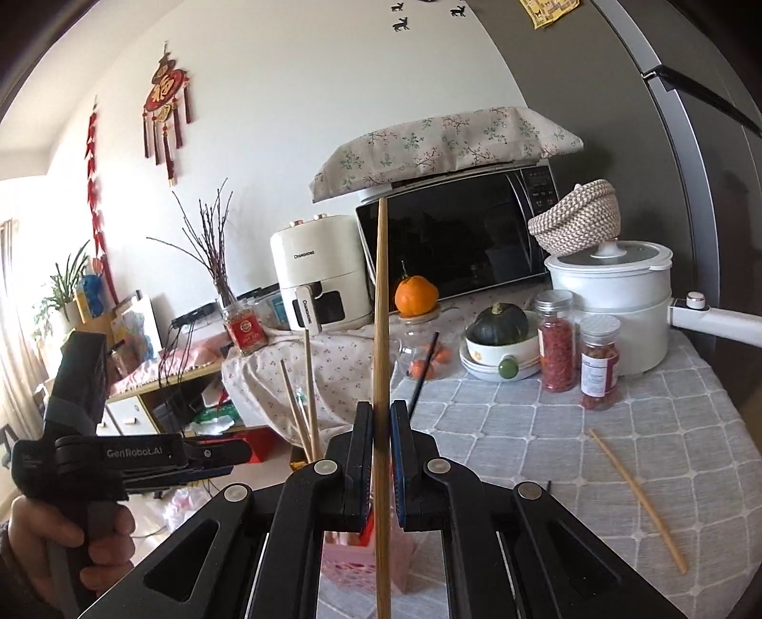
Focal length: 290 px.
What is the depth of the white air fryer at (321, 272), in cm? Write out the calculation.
Real size ≈ 27.2 cm
Edge pixels: (310, 221), (335, 330)
Size in pixels = √((335 − 310)² + (330 − 221)²) = 112 px
Depth = focal length × real size / size in pixels = 290 × 27.2 / 112 = 70.4 cm
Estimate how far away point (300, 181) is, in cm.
85.4
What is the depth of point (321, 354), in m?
0.69
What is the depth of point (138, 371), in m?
0.92
